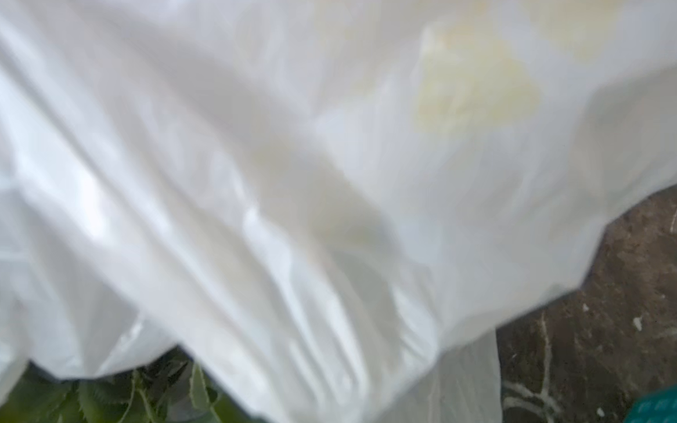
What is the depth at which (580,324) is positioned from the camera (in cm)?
24.5

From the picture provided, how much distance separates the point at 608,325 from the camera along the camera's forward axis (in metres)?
0.247

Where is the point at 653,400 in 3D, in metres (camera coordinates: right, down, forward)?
(0.162, 0.092, 0.211)

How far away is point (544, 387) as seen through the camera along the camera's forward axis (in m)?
0.231

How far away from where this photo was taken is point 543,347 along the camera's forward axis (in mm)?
239

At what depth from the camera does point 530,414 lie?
22.5cm

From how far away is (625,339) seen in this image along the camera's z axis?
245mm

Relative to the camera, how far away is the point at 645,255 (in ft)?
0.869

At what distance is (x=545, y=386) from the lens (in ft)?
0.758

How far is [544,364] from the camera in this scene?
23.5 centimetres
